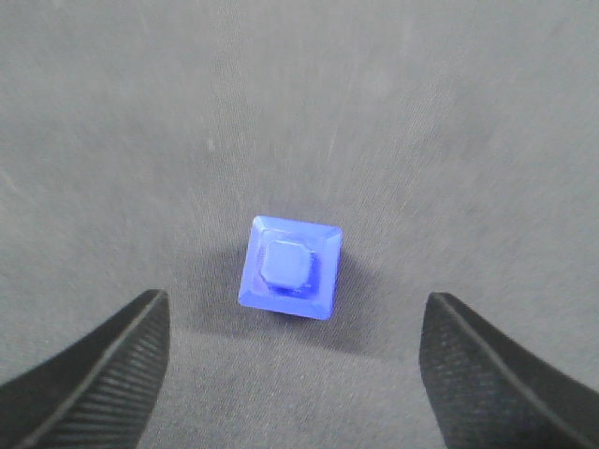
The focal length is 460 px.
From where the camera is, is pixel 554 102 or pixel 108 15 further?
pixel 108 15

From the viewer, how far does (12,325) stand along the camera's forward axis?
304 mm

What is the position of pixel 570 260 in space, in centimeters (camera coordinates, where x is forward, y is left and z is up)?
(28.4, -16.4, -3.1)

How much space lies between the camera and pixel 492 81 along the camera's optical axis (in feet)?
1.03

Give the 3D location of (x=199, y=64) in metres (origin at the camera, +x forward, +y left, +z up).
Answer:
(0.333, 0.072, 0.104)

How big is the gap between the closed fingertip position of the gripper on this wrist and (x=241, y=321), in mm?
180

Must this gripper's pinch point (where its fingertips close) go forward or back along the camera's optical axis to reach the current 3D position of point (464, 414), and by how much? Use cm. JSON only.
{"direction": "back", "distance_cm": 2.9}

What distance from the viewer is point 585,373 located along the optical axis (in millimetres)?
270

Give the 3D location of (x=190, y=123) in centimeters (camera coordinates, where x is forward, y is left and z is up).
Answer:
(32.3, 7.6, 6.0)

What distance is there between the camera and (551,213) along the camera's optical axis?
0.29 metres

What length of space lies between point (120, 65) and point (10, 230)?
138 millimetres

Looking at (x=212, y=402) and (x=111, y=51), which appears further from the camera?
(x=111, y=51)

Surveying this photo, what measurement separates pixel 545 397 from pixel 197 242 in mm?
252

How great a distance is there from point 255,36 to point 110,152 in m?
0.13

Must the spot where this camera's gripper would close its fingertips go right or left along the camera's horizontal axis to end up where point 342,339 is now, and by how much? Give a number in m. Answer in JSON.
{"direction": "right", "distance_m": 0.026}

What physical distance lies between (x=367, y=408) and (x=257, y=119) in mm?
198

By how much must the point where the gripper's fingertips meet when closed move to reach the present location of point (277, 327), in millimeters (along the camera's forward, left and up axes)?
(168, 14, -44)

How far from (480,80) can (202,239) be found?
21.4cm

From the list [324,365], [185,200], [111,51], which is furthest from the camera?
[111,51]

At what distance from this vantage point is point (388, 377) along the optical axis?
0.28 m

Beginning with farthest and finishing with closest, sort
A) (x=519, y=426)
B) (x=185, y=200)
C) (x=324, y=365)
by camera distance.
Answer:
1. (x=185, y=200)
2. (x=324, y=365)
3. (x=519, y=426)

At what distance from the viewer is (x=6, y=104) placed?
13.34 inches

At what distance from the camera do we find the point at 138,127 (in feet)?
1.07

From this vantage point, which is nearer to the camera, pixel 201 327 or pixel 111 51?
pixel 201 327

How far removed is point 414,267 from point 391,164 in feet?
0.23

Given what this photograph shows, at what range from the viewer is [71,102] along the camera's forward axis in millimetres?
335

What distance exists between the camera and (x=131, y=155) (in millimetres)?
322
